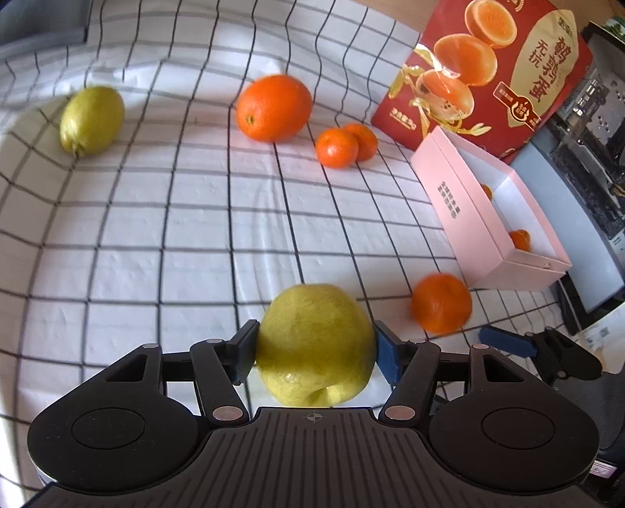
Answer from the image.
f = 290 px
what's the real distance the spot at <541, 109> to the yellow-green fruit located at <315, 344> 477 millimetres
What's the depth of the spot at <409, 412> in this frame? 61 millimetres
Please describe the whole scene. A black gripper is closed around a round yellow-green fruit over a white cloth with a dark grid pattern. Several orange fruits and another yellow-green fruit lie on the cloth. On the right are an open pink box with small orange items inside, a red package with pictures of orange fruit, and parts of some other equipment.
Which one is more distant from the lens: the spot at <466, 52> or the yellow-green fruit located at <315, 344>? the spot at <466, 52>
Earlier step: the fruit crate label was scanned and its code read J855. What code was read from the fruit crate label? J855
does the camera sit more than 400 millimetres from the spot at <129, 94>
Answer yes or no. no
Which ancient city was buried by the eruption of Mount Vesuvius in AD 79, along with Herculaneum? Pompeii
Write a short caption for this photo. A gripper holds a yellow-green fruit above a white checked cloth with oranges and a pink box nearby.
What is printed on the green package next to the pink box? The package is red, and it shows orange fruit and some writing.
